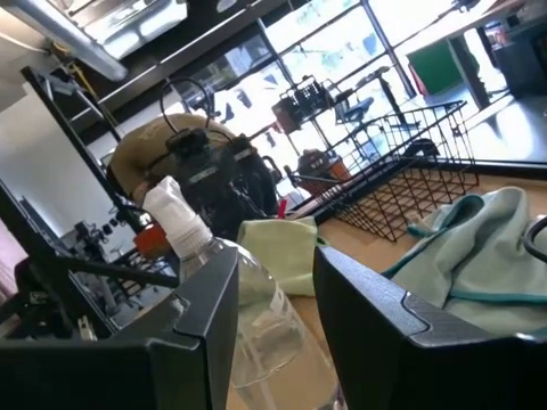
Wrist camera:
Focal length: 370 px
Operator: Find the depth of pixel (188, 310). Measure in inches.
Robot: 2.6in
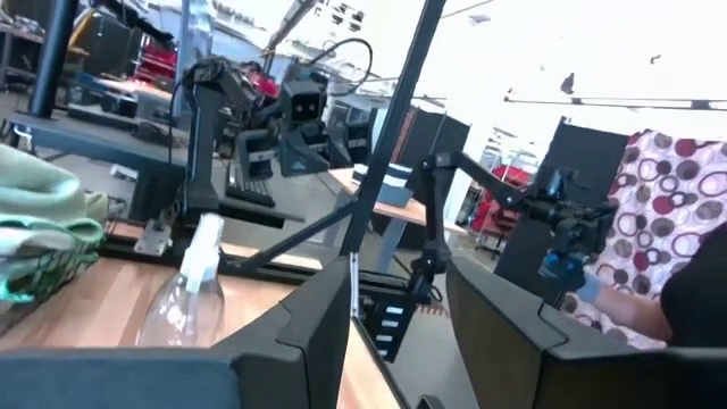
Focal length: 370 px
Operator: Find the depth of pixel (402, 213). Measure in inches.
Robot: 97.5in
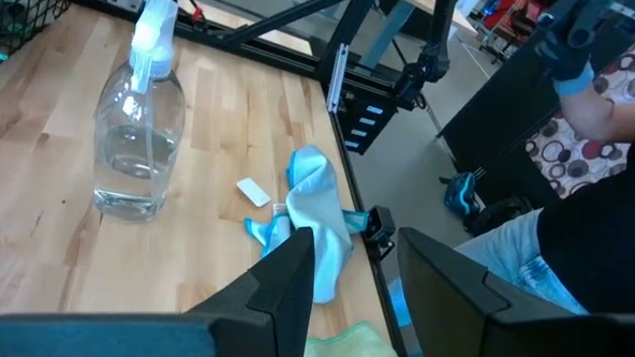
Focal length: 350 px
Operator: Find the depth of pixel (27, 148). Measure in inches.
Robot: 16.4in
